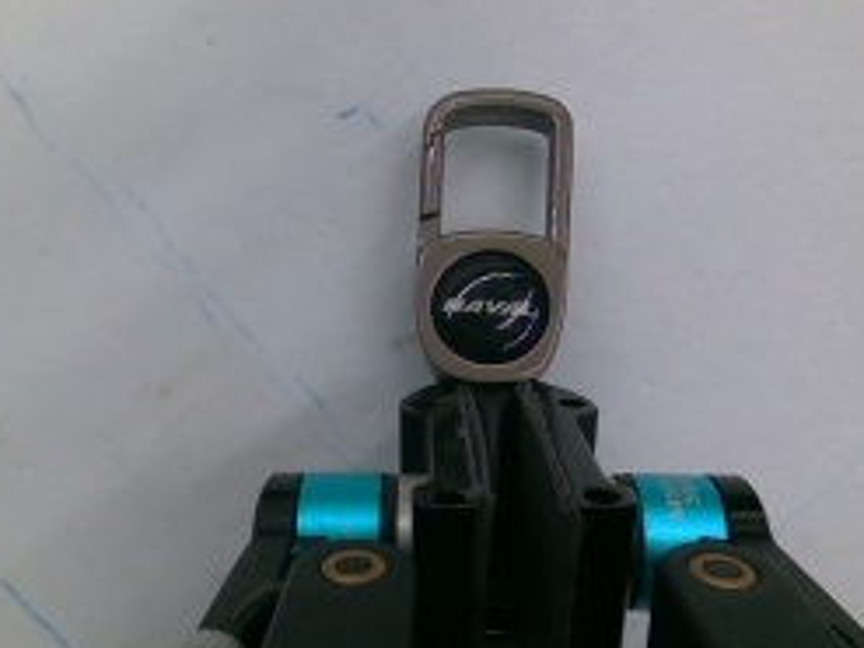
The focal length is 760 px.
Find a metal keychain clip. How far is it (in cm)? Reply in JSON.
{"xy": [491, 274], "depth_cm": 8.9}
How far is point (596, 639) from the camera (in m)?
0.078
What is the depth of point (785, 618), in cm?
6.7
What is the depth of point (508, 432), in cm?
9.0
